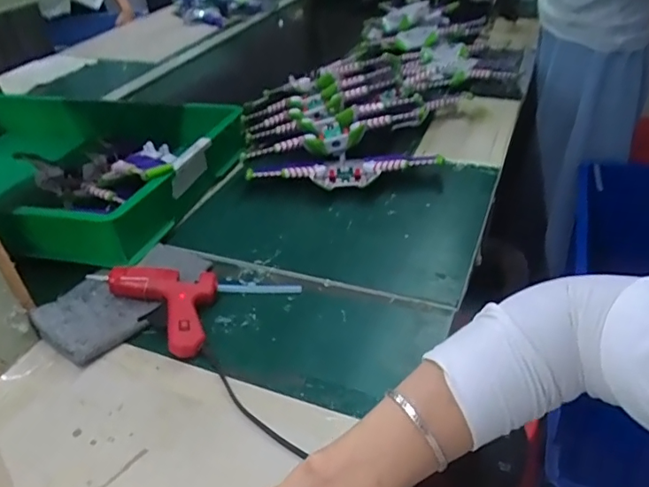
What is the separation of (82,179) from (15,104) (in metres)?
0.351

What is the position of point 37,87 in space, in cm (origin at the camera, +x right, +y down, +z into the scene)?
(-70.7, -38.5, 130.9)

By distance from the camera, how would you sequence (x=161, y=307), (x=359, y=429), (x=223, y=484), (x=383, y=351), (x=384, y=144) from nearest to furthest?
(x=359, y=429), (x=223, y=484), (x=383, y=351), (x=161, y=307), (x=384, y=144)

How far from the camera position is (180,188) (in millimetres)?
732

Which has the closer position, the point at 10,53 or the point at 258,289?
the point at 258,289

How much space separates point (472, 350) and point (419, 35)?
1081 mm

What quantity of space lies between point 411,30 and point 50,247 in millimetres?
968

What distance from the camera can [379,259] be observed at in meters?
0.660

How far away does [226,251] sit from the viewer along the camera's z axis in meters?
0.677

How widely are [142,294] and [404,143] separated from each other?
0.552 metres

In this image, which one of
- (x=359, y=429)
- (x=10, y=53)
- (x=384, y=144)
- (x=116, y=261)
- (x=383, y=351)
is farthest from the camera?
(x=10, y=53)

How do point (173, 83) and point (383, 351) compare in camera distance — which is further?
point (173, 83)

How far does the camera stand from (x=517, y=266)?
1293mm

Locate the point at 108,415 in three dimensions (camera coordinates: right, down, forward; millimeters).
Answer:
(-200, 159, 492)

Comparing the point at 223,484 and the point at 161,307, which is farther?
the point at 161,307

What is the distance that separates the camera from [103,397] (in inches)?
20.16

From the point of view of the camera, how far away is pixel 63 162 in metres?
0.885

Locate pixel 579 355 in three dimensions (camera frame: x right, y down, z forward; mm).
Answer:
(161, 71, 335)

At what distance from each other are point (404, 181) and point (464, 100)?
0.287 m

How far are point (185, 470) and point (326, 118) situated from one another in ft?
1.852

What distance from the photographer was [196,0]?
1668 mm

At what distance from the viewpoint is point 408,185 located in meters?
0.773

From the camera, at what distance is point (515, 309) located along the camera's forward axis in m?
0.361
